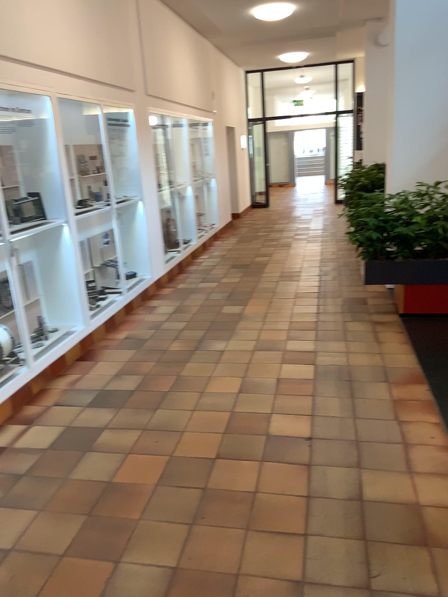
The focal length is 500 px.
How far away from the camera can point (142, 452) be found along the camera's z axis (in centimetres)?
281

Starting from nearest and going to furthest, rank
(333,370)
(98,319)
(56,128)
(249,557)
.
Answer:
(249,557), (333,370), (56,128), (98,319)

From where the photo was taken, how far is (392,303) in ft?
16.1

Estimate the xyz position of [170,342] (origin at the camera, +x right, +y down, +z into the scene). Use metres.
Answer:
(-0.47, 0.45, 4.42)

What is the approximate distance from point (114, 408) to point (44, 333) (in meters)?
1.20

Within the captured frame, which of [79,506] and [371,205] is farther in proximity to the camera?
[371,205]

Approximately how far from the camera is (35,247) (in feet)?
14.2

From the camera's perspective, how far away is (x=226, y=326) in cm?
470

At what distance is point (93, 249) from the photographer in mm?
4840

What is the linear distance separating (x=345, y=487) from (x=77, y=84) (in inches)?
147

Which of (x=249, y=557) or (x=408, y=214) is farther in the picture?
(x=408, y=214)

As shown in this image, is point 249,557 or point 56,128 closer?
point 249,557

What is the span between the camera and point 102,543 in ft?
7.11

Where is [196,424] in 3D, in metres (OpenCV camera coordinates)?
(-0.17, 0.82, 3.06)

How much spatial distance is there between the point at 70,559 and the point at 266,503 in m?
0.89

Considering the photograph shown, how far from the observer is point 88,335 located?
4.61 m

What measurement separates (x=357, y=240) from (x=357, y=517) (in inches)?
119

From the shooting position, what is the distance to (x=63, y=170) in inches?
165

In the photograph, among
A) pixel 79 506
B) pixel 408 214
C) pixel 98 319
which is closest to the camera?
pixel 79 506

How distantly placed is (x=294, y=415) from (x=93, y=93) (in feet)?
10.9

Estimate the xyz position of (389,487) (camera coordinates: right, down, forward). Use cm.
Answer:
(80, 94, 238)

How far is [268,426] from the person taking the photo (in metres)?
2.98

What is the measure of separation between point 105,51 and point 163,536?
14.0 ft
